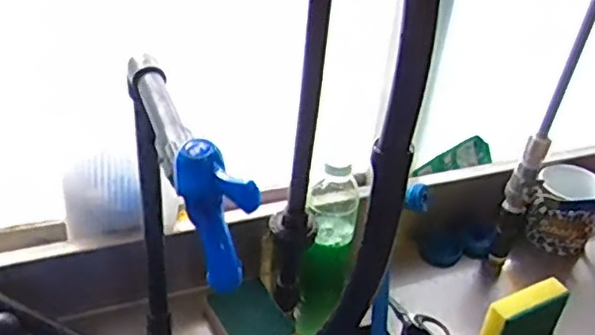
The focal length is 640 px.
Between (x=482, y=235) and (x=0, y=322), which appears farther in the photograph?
(x=482, y=235)

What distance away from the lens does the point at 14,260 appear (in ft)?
2.23

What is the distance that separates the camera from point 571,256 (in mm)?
866

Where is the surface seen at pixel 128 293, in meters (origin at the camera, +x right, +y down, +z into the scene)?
(-0.193, 0.144, 0.729)

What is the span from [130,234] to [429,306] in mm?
380

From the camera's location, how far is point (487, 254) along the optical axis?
87.1 centimetres

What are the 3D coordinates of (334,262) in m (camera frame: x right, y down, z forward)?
(0.042, 0.110, 0.729)

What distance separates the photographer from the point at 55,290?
70.3 centimetres

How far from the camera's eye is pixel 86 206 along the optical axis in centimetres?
70.4

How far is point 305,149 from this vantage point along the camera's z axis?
24.26 inches

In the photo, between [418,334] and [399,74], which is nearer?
[399,74]

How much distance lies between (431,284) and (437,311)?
0.146 feet

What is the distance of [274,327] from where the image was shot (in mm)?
721

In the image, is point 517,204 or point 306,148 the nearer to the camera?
point 306,148

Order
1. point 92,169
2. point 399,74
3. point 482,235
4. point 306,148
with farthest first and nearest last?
point 482,235
point 92,169
point 306,148
point 399,74

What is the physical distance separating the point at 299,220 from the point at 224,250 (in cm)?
30.3

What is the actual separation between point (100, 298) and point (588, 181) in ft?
2.17

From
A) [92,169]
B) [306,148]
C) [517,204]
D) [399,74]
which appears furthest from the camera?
[517,204]

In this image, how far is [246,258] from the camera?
2.660ft

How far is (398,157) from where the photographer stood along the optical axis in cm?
39.7

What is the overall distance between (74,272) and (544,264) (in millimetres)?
610

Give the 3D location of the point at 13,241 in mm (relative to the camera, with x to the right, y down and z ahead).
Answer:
(-356, 93, 805)

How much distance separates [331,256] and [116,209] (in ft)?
0.80
